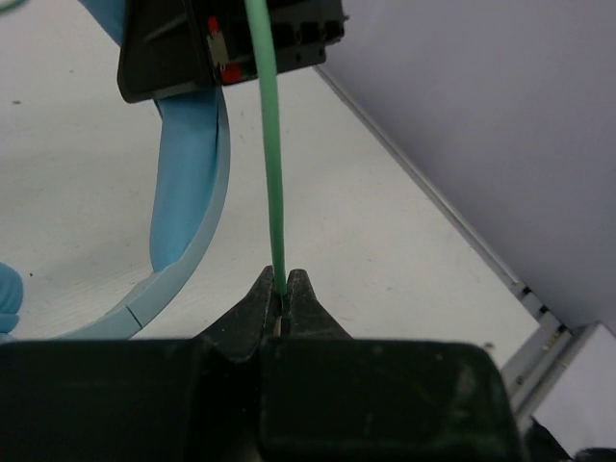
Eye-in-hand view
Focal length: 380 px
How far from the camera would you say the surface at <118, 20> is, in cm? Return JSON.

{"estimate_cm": 15.9}

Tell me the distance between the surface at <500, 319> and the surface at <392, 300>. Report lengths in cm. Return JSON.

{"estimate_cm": 13.8}

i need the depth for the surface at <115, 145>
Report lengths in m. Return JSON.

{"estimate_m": 0.385}

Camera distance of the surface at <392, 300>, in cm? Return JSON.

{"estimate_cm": 39.1}

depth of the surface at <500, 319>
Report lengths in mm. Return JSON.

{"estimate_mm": 425}

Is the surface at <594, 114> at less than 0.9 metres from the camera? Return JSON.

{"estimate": true}

